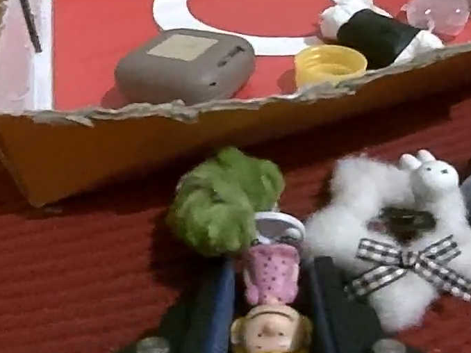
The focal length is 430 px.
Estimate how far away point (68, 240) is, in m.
0.13
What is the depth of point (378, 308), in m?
0.11
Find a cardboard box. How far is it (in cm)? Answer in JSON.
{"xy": [201, 125], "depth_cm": 12.6}
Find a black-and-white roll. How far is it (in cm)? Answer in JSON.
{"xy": [374, 31], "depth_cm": 18.2}
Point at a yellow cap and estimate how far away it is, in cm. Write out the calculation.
Pixel: (329, 62)
Opposite edges: (294, 69), (365, 59)
Size in pixels = √((365 − 294)² + (69 − 59)²) = 72 px
True size ≈ 3.1 cm
Depth = focal length × true size / size in pixels = 430 × 3.1 / 72 = 18.5 cm
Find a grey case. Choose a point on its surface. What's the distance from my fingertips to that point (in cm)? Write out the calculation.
Where the fingertips would meet: at (264, 263), depth ≈ 13.1 cm
Grey case: at (187, 66), depth ≈ 14.9 cm
Ahead = object depth − fingertip depth = 14.9 − 13.1 = 1.8 cm
Right of the fingertips ≈ -2.8 cm
Down from the fingertips ≈ -6.5 cm
Total distance = √(ahead² + right² + down²) = √(1.8² + (-2.8)² + (-6.5)²) = 7.3 cm
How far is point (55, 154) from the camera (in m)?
0.12
